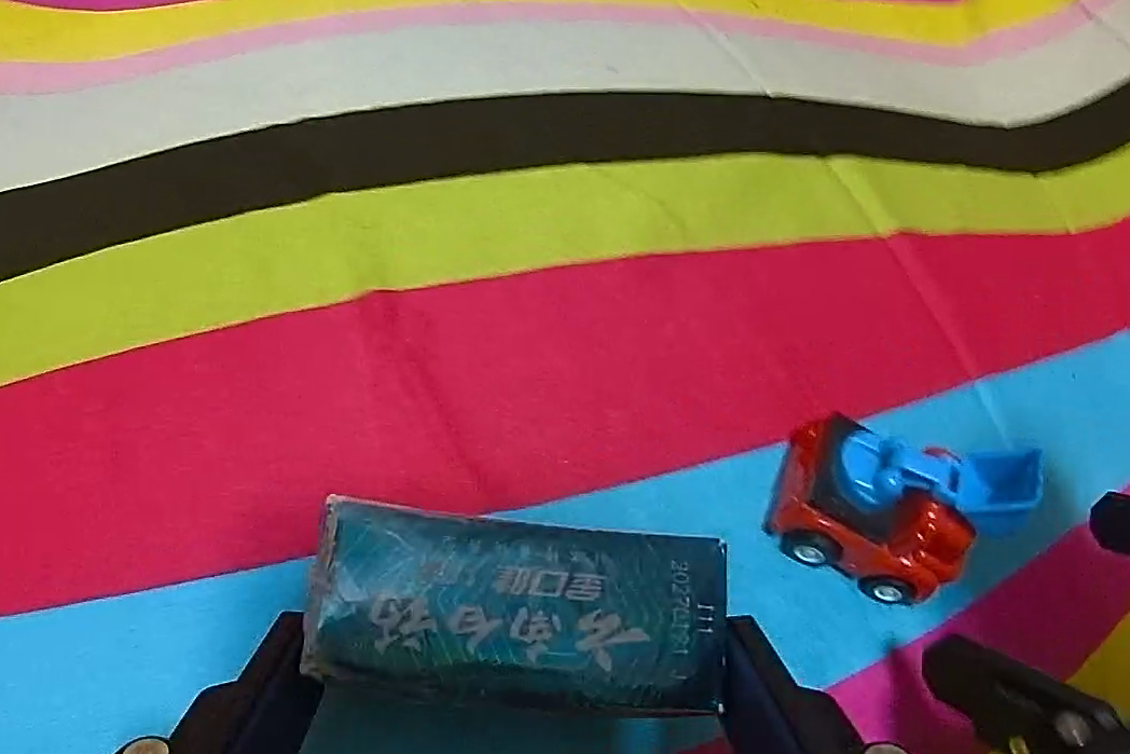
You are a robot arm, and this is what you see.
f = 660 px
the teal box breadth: 3 centimeters
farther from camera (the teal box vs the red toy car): The red toy car
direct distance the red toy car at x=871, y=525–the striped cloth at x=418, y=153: 17 centimeters
